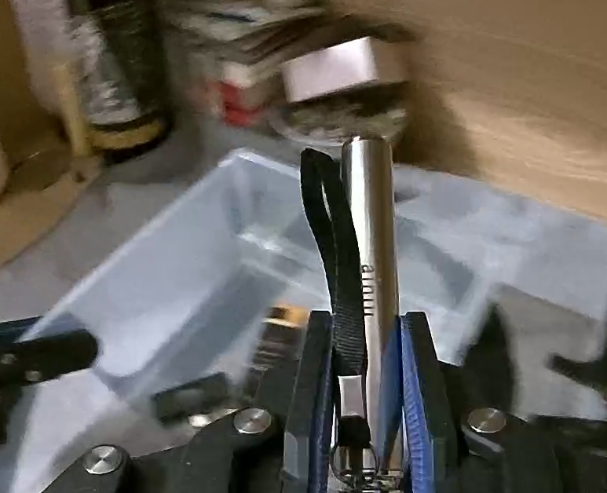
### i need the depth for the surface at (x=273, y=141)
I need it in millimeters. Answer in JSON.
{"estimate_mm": 371}

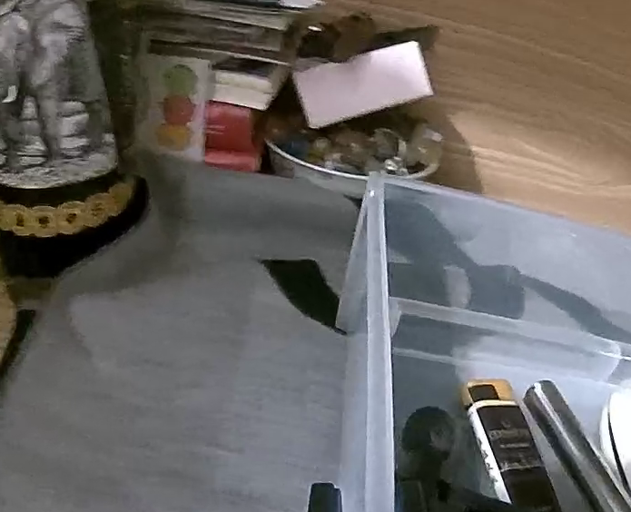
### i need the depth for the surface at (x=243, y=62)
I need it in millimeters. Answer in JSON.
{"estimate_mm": 266}

